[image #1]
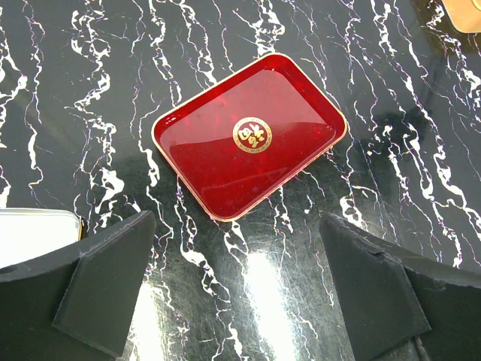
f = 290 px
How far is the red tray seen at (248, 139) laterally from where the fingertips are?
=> right 1.0cm
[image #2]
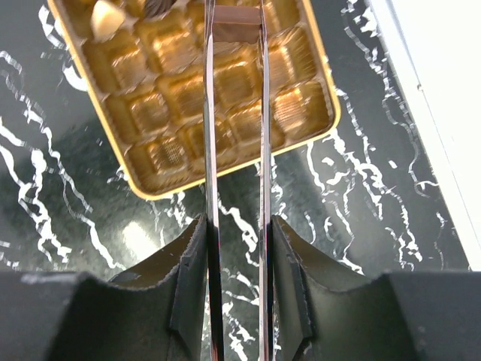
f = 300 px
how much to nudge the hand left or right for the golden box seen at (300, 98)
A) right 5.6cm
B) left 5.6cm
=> A)
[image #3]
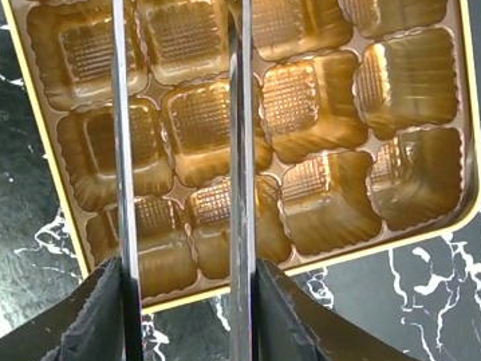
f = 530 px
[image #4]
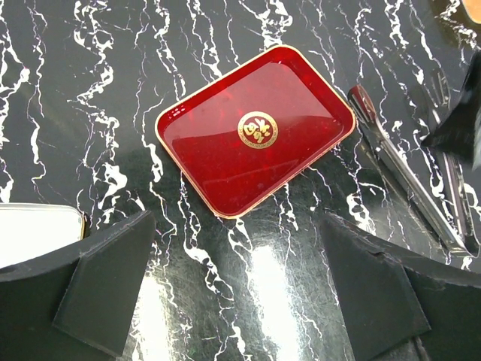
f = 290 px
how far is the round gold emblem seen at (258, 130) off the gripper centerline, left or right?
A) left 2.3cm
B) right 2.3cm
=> B)
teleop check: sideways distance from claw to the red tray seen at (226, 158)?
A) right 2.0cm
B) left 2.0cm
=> B)
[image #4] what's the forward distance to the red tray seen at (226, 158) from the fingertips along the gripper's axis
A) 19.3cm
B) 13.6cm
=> A)
